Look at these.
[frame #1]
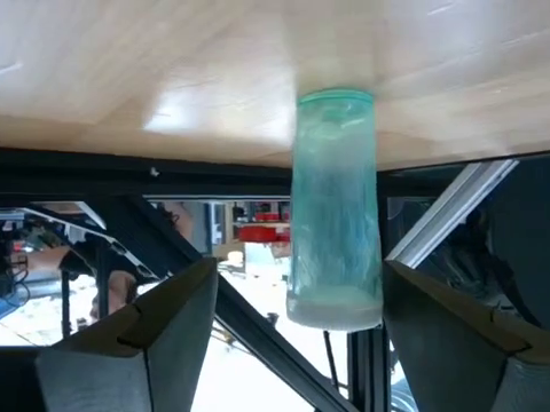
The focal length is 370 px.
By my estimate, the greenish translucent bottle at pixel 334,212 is 0.100 m from the camera.
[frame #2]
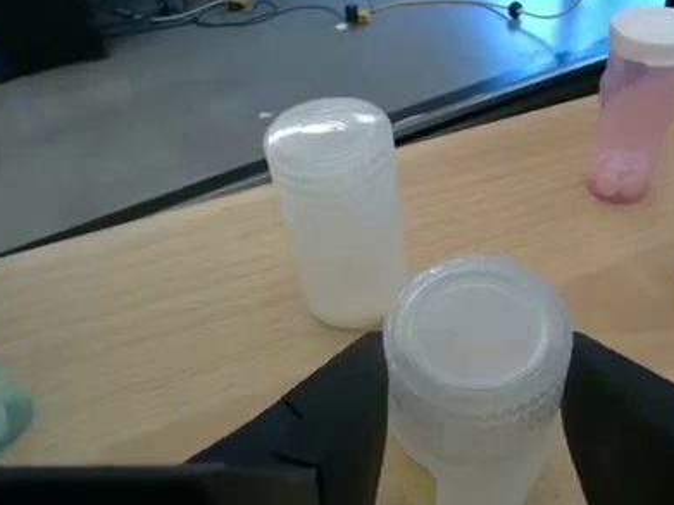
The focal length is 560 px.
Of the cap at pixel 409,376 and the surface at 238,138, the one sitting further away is the surface at 238,138.
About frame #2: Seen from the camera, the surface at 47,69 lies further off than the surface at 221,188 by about 0.726 m.
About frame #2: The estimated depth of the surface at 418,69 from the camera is 2.135 m.
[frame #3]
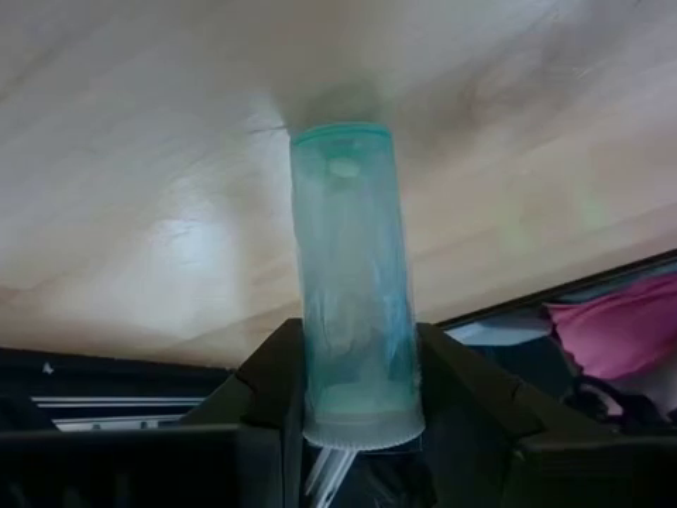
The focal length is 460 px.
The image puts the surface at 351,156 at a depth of 0.094 m.
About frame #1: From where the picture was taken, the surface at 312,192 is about 0.103 m away.
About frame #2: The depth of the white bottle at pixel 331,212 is 0.140 m.
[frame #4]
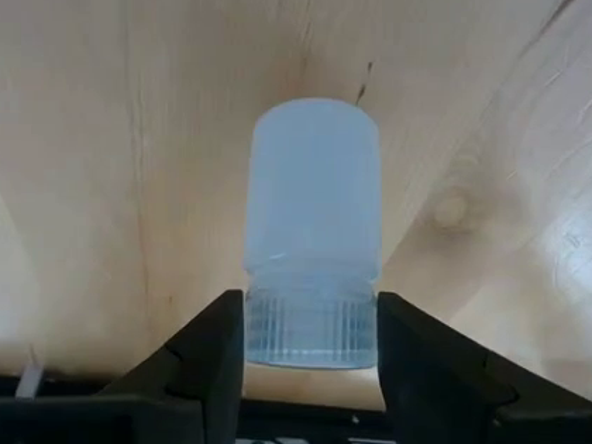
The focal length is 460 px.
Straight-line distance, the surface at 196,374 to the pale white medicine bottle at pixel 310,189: 0.053 m.
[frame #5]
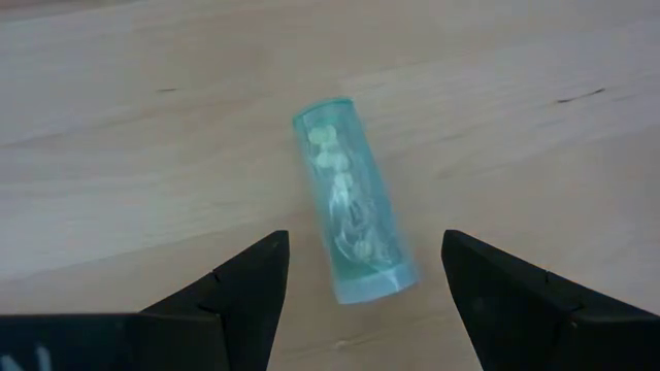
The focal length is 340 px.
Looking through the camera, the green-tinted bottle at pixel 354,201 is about 0.114 m away.
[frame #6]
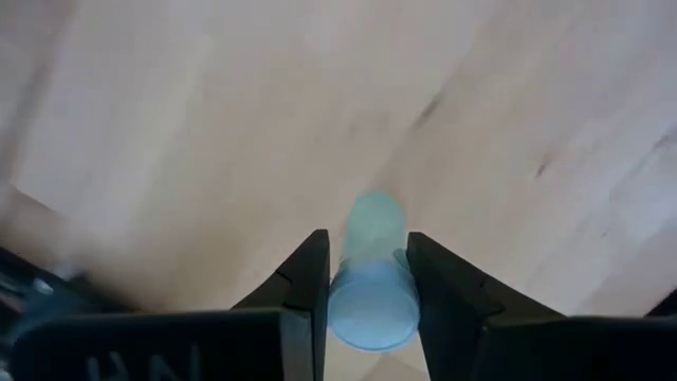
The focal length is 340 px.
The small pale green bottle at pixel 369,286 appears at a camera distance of 0.085 m.
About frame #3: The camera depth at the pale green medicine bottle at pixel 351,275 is 0.088 m.
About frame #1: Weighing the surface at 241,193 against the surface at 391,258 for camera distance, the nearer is the surface at 241,193.
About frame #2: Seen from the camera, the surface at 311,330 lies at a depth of 0.171 m.
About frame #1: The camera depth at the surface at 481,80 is 0.092 m.
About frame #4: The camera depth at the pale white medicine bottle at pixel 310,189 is 0.105 m.
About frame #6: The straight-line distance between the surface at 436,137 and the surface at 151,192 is 0.218 m.
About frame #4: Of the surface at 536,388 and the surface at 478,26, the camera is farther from the surface at 478,26.
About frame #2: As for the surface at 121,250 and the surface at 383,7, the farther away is the surface at 383,7.
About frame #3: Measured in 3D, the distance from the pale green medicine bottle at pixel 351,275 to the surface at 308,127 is 0.035 m.
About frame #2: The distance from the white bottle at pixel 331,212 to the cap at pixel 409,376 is 0.062 m.
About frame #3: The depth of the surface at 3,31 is 0.064 m.
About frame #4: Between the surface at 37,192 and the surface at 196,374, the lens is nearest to the surface at 196,374.
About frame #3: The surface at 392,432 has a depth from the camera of 0.082 m.
